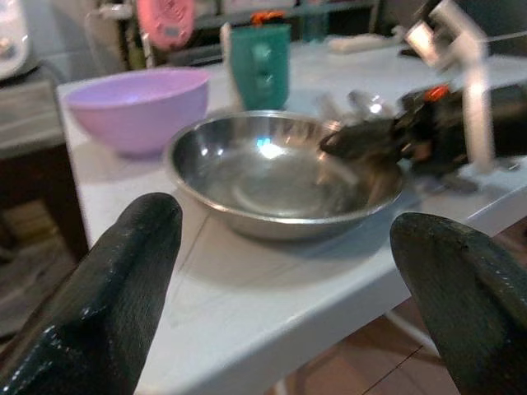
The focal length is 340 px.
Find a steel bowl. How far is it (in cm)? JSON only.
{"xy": [255, 166], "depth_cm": 28.7}
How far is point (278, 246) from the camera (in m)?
0.21
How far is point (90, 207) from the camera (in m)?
0.27
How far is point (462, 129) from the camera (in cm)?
20.5
